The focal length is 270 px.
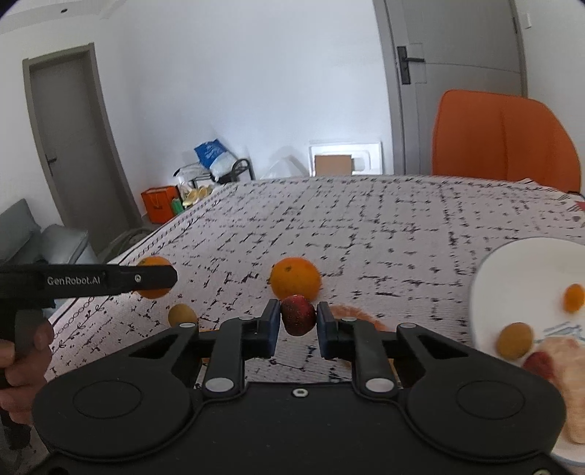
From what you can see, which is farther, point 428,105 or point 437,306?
point 428,105

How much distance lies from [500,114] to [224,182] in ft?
5.748

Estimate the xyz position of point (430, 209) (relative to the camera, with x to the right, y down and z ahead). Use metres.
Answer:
(0.166, -0.041, 0.322)

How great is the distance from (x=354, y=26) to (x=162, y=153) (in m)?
1.861

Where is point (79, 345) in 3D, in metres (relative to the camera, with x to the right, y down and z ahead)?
(-0.235, 0.111, 0.203)

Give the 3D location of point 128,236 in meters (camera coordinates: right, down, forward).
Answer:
(-1.720, -0.050, 2.335)

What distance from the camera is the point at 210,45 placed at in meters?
1.496

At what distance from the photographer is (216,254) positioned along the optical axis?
1.028 ft

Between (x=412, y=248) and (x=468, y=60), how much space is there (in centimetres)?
152.3

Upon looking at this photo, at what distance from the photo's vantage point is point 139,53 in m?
1.635

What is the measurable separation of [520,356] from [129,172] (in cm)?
288.3

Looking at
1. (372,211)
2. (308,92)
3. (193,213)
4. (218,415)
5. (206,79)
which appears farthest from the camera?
(206,79)

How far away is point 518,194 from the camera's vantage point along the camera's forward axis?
32.1 centimetres

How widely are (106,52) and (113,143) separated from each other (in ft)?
3.330

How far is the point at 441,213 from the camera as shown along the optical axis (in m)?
0.310

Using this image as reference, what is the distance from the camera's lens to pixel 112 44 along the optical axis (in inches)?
63.32

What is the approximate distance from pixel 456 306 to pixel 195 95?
2156 mm

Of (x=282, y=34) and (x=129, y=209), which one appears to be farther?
(x=129, y=209)

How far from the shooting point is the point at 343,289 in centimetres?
23.5

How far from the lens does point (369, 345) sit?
7.7cm

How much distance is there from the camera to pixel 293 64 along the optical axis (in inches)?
56.55

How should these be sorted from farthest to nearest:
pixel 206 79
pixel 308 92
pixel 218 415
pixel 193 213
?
pixel 206 79 > pixel 308 92 > pixel 193 213 > pixel 218 415

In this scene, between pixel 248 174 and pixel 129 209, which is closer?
pixel 248 174
